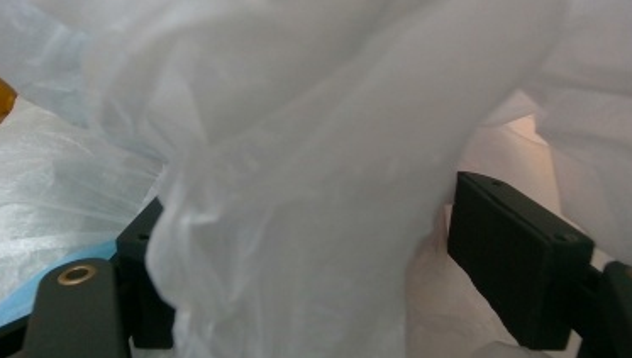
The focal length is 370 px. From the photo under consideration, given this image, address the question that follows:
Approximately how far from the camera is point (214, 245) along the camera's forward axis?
7.3 centimetres

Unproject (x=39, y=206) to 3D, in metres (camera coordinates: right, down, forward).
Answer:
(-0.082, 0.008, 0.105)

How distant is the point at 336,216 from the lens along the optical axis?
3.19 inches

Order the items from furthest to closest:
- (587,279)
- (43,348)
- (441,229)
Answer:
1. (441,229)
2. (587,279)
3. (43,348)

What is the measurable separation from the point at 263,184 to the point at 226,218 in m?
0.010

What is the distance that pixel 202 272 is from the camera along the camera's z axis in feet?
0.235

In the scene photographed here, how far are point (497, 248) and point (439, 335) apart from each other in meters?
0.034

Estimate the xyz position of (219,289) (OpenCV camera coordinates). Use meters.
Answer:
(-0.019, 0.021, 0.071)

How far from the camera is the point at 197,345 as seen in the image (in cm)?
6.8

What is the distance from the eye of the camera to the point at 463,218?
0.291 ft

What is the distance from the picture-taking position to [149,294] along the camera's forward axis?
0.068 meters

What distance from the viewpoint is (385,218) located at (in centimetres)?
8.6

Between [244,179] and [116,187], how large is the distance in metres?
0.060

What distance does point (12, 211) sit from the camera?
0.104 metres

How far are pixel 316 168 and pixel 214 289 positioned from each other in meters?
0.032

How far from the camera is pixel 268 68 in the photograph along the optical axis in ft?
0.271

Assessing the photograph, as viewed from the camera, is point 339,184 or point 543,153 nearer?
point 339,184

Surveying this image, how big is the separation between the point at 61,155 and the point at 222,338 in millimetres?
91

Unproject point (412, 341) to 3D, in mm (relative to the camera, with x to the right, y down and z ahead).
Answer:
(25, 42, 97)

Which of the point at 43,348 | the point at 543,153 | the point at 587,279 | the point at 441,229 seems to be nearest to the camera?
the point at 43,348

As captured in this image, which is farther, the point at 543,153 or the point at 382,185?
the point at 543,153

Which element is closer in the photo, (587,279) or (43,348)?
(43,348)
